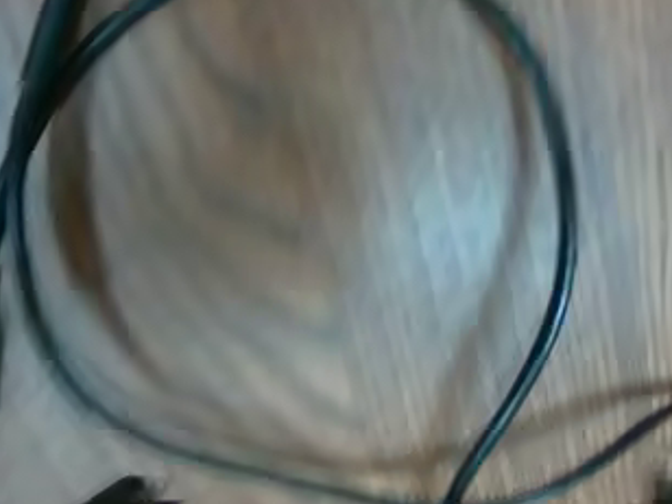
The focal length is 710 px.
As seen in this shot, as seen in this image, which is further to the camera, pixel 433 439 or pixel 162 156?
pixel 433 439

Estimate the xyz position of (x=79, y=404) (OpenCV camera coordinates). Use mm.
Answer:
(-72, 43, 207)

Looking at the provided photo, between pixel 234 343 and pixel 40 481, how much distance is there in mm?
70

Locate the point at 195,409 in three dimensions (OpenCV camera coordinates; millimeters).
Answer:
(-40, 46, 210)

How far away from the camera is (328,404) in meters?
0.213

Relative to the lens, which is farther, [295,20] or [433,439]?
[433,439]

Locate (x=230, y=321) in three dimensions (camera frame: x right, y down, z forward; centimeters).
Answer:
(-2.9, 2.0, 20.4)

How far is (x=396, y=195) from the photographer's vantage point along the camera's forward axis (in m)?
0.197

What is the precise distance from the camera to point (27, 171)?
189 millimetres

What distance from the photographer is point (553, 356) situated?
214 millimetres

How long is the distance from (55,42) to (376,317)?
109 mm

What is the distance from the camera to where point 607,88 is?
0.633ft

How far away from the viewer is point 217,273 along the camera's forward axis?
7.85 inches

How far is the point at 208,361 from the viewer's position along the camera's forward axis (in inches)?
8.11

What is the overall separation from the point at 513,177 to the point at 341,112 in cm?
5.2

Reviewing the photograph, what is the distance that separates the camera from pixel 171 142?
0.621ft

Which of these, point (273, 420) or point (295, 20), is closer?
point (295, 20)

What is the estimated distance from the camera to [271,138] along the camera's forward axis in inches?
7.51

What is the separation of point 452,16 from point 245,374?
4.52 inches

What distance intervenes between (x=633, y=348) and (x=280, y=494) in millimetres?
119

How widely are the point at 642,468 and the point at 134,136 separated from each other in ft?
0.622
